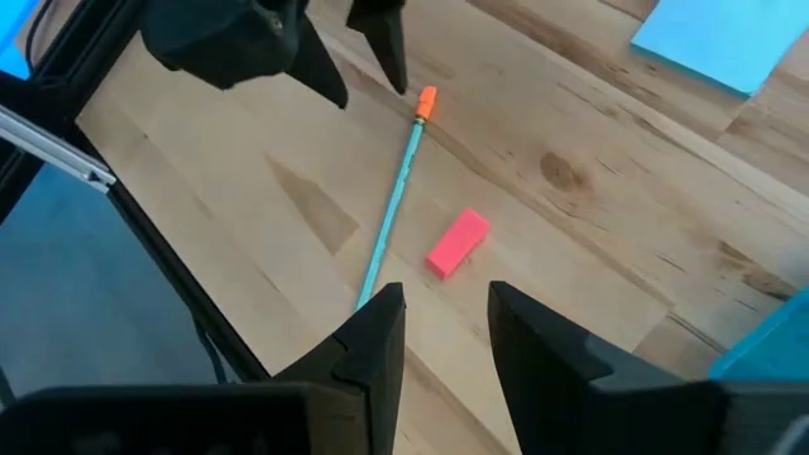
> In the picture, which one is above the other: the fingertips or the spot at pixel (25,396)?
The fingertips appear above the spot at pixel (25,396) in the picture.
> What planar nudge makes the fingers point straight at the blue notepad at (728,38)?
Roughly 0.177 metres right and 0.077 metres up.
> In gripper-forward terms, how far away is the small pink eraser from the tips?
Close to 0.163 metres.
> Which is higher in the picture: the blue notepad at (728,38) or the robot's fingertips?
In the picture, the blue notepad at (728,38) appears higher than the robot's fingertips.
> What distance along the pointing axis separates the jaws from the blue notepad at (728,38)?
Looks like 0.171 metres.
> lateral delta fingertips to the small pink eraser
Approximately 0.027 metres right.
